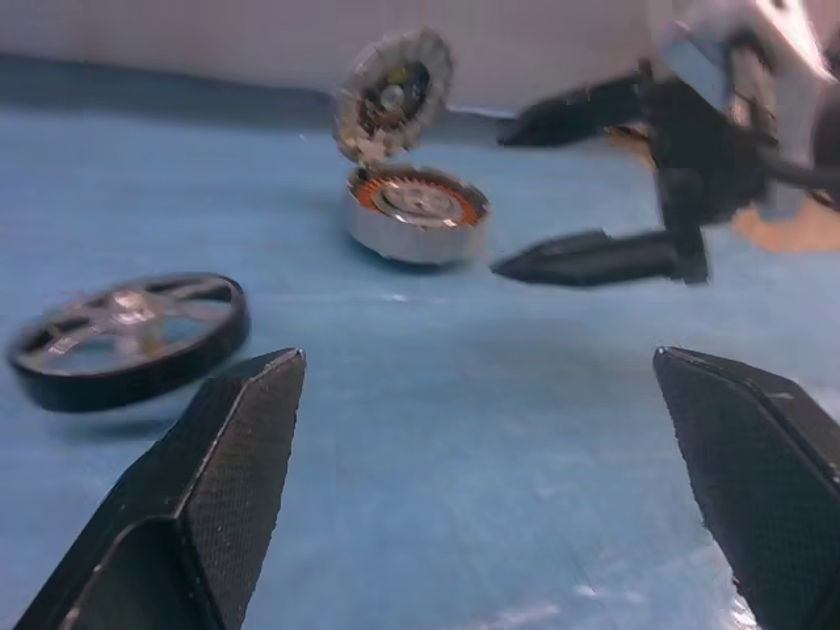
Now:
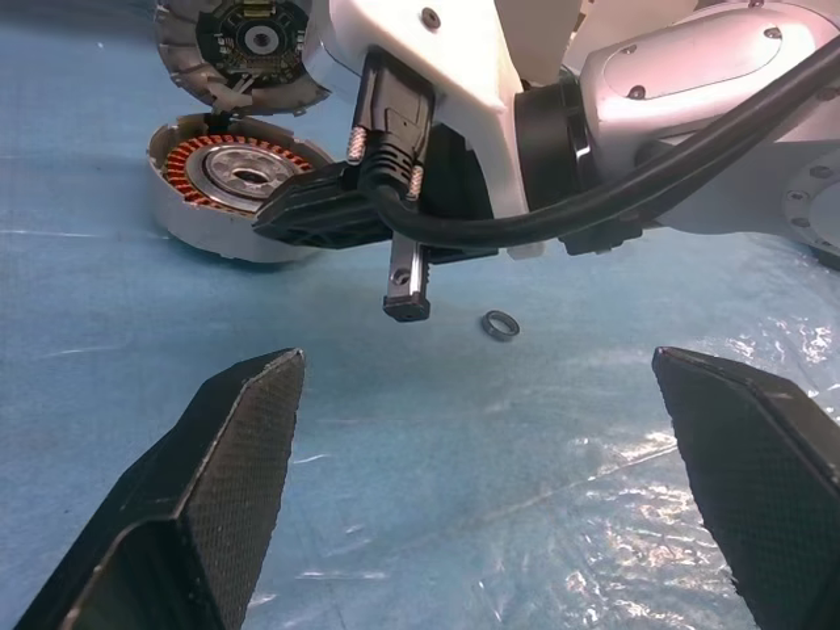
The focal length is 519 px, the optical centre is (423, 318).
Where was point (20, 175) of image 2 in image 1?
[270, 251]
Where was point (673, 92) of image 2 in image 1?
out of view
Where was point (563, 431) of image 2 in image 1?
hidden
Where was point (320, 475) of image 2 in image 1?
[565, 506]
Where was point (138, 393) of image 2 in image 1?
[403, 431]
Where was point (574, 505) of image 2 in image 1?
hidden
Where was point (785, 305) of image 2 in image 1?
out of view
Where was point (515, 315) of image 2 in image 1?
hidden
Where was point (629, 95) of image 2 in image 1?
out of view
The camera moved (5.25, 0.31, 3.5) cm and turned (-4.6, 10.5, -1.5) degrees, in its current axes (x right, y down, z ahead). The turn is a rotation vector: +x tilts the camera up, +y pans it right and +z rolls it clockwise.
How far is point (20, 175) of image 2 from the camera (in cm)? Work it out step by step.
In image 1: (270, 251)
Lens distortion: too large to triangulate
Depth by eye: about 24.6 cm
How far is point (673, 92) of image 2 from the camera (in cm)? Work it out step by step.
In image 1: out of view, so can't triangulate
Depth by eye: about 14.0 cm
